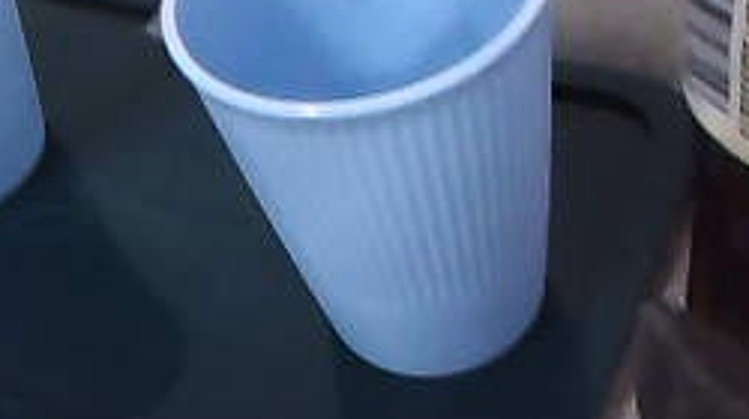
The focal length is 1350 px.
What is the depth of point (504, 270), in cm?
30.4
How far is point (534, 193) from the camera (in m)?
0.298
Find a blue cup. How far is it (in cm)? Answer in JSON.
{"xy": [355, 19], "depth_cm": 33.3}
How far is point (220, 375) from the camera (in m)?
0.343
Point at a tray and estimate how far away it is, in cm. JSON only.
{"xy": [115, 324], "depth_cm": 36.3}
